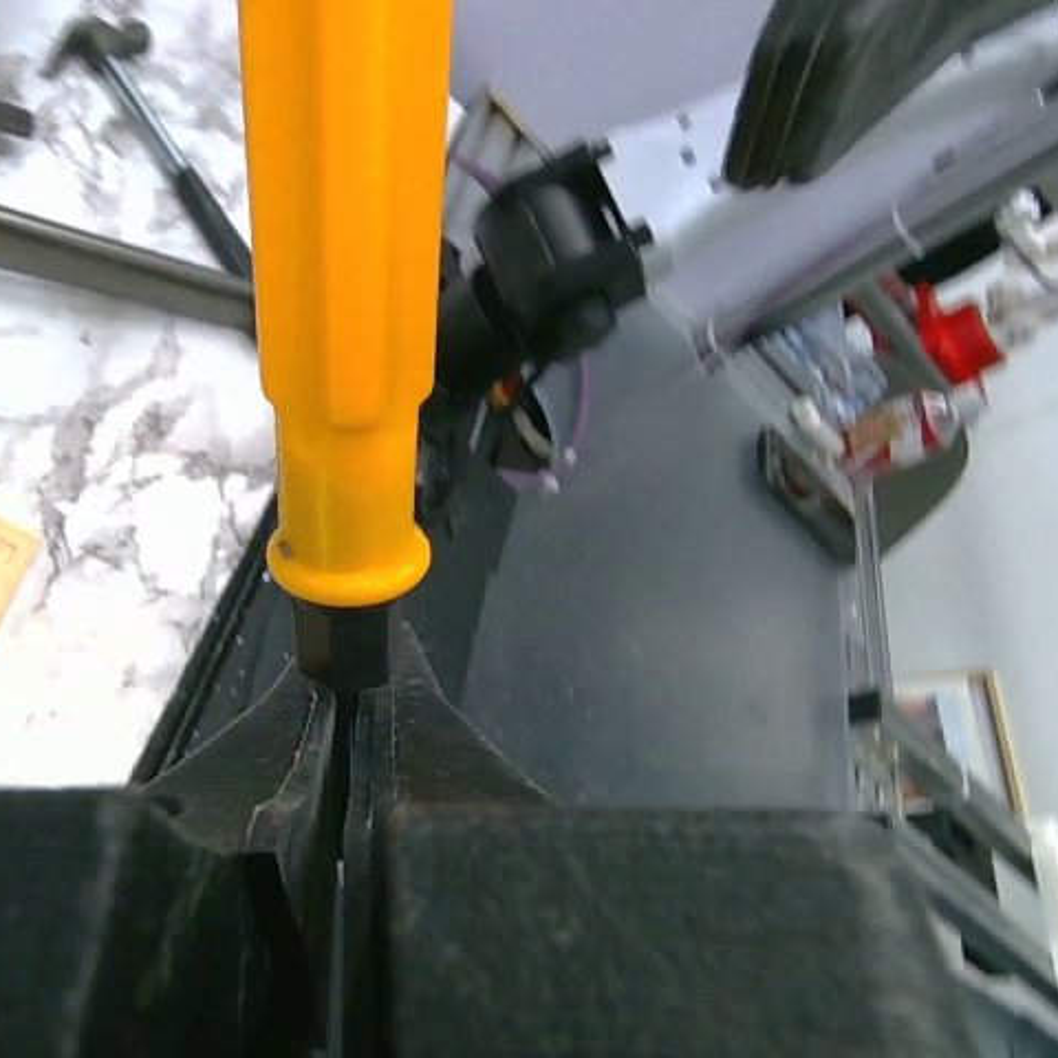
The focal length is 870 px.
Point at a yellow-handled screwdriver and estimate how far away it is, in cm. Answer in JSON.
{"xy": [344, 76], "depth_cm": 6.8}
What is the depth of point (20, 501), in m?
0.331
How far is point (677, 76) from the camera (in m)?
0.646
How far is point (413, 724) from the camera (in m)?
0.098
